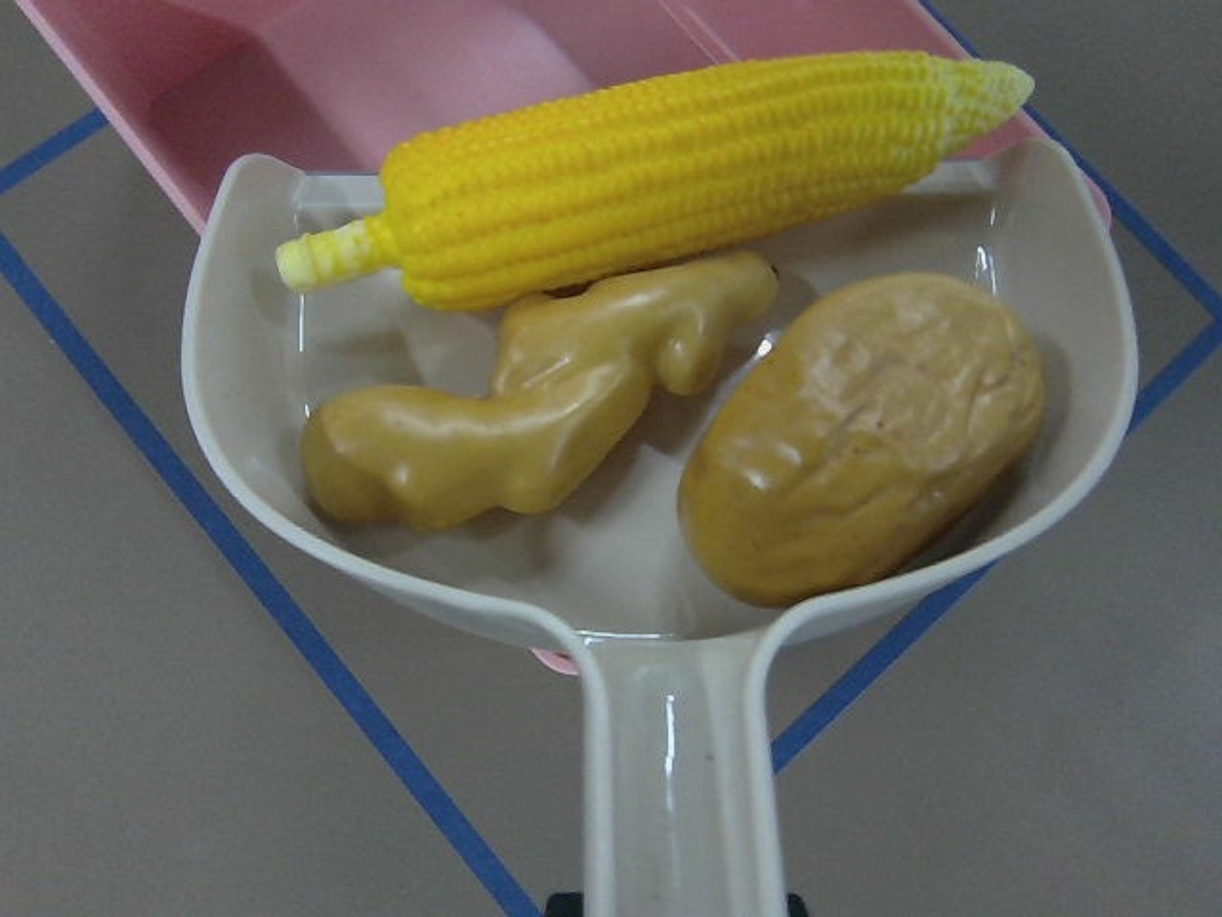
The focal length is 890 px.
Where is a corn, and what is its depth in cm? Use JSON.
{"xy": [604, 182], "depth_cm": 20.5}
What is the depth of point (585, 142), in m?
0.205
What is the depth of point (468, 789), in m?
0.339
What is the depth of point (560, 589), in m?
0.211
